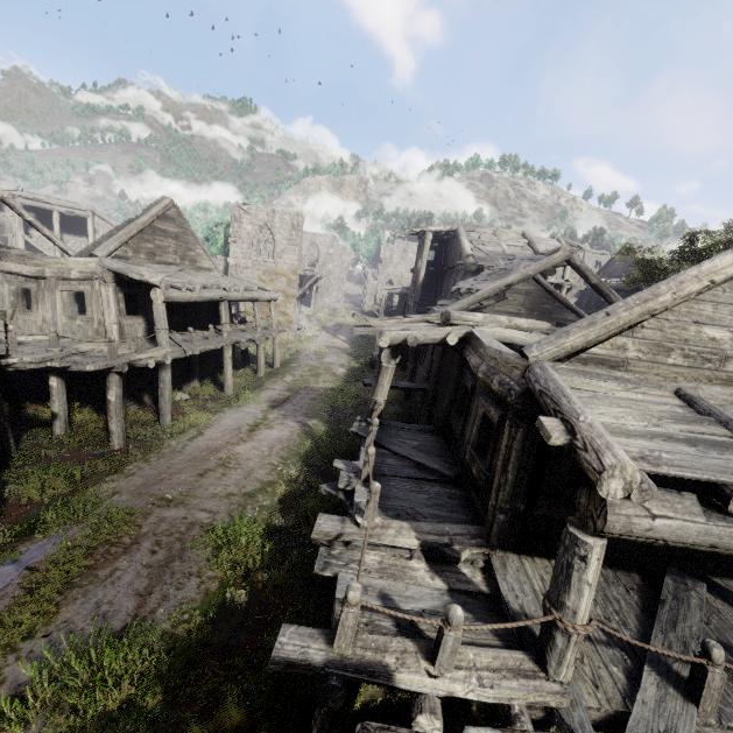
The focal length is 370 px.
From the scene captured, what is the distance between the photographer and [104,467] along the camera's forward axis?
35.1 feet

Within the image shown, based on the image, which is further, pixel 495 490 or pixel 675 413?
pixel 495 490

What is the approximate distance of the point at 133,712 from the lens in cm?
489

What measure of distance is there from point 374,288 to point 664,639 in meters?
50.5

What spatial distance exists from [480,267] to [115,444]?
2003 cm

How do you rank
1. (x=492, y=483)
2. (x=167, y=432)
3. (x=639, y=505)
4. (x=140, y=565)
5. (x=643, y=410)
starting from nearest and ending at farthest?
(x=639, y=505) < (x=643, y=410) < (x=492, y=483) < (x=140, y=565) < (x=167, y=432)

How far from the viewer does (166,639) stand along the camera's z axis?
592 cm

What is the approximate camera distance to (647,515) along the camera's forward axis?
386 cm

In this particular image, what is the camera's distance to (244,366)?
83.2 feet

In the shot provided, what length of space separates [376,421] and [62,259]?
44.8 feet

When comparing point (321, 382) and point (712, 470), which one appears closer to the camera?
point (712, 470)

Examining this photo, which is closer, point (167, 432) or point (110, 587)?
point (110, 587)

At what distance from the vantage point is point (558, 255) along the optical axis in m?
14.3

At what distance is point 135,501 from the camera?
9165mm

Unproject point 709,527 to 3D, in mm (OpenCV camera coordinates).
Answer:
(3553, 1666, 3844)

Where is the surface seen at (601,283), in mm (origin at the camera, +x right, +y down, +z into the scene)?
(9146, -3214, 14434)

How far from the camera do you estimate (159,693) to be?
17.0 ft

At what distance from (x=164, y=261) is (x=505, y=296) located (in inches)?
601

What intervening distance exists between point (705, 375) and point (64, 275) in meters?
18.8

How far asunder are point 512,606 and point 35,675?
6615 mm

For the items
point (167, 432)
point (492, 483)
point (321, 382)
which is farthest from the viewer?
point (321, 382)

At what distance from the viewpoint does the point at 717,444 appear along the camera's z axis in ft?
14.9

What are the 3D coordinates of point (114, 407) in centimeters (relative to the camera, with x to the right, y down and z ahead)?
(-791, 128, 1177)
